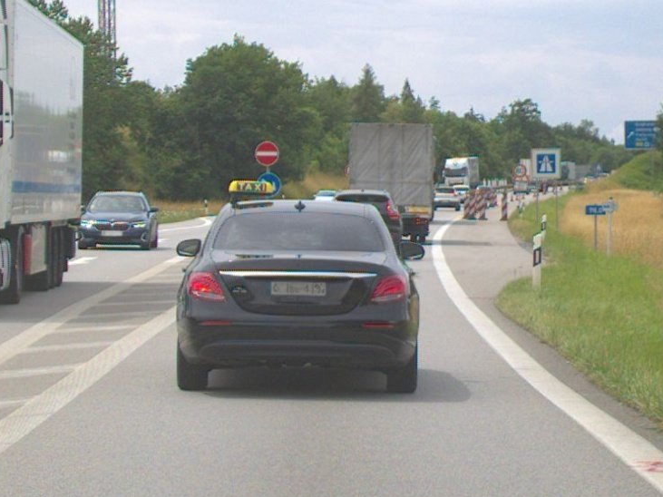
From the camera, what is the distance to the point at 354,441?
59.8 feet

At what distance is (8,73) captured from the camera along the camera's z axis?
3774 centimetres

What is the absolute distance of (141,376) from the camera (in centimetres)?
2448

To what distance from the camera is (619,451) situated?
18.0 m

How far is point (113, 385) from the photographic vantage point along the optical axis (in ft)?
76.7

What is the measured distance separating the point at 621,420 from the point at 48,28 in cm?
2129

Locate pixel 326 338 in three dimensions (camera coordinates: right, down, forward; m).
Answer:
(-0.04, 0.63, 21.85)

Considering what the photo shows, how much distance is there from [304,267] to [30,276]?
1688 centimetres

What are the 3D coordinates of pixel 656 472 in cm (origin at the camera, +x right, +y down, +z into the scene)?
(175, 120, 1678)

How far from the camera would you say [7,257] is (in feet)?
123

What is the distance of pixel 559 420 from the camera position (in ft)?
66.4

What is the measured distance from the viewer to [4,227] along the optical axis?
1473 inches

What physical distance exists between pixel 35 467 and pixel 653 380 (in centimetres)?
752

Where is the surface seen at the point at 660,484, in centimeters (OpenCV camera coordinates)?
(169, 120, 1593)

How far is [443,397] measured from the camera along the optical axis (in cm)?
2239

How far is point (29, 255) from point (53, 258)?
12.0ft
